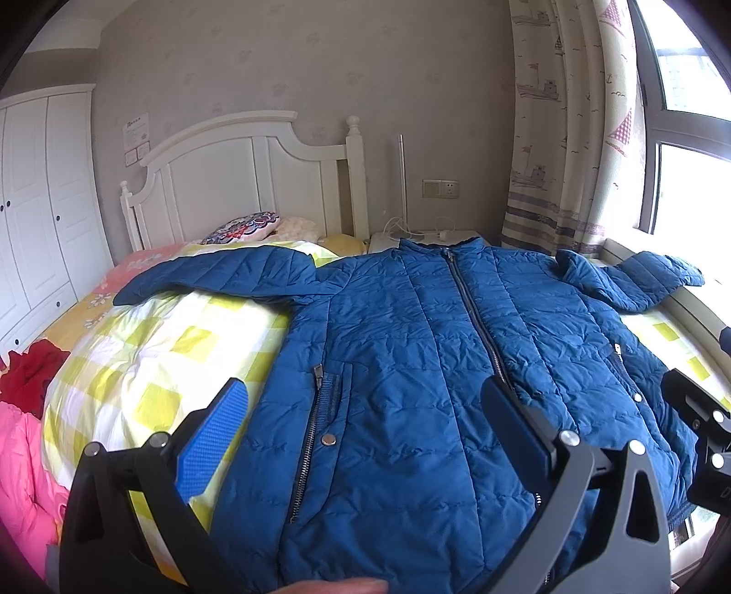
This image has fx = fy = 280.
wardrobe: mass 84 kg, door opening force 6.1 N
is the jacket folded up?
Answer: No, it's spread out.
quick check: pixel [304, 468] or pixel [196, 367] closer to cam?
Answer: pixel [304, 468]
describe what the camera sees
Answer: A bedroom with a blue quilted jacket spread over a bed with yellow and white checked bedding, a white headboard behind it, a white wardrobe on the left, a curtained window on the right, and black gripper parts in the foreground.
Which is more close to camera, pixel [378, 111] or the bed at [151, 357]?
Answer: the bed at [151, 357]
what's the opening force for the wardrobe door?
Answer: 6.1 N
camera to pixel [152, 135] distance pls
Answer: 110.9 centimeters
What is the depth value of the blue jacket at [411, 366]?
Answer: 30.1 centimeters
